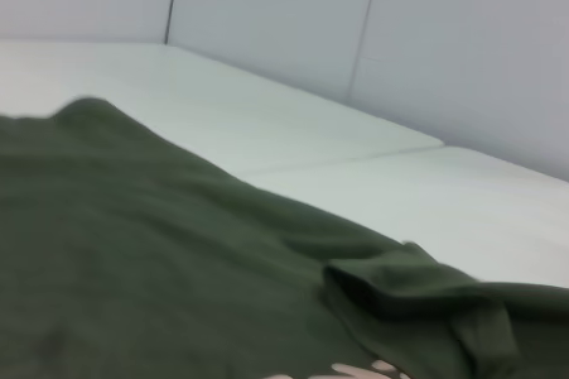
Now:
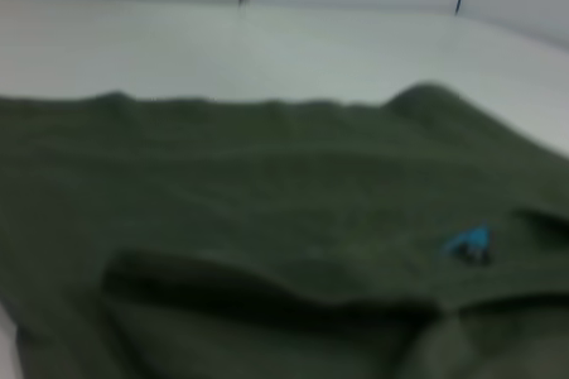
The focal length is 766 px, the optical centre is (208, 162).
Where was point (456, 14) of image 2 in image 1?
[163, 43]
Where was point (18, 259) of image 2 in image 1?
out of view
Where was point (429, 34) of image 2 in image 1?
[136, 64]
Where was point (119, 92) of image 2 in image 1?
out of view
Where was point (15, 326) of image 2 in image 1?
out of view
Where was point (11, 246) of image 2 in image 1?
out of view
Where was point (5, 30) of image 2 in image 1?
out of view
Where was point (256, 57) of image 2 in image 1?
out of view
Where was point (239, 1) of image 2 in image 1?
out of view
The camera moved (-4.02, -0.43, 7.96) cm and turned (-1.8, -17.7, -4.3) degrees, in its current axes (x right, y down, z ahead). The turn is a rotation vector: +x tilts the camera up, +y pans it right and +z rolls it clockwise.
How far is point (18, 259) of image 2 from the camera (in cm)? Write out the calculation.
Same point in image 1: out of view, so can't triangulate
Depth by eye ~ 36.2 cm
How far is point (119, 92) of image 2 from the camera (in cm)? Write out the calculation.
Same point in image 1: out of view, so can't triangulate
Depth by eye ~ 62.6 cm
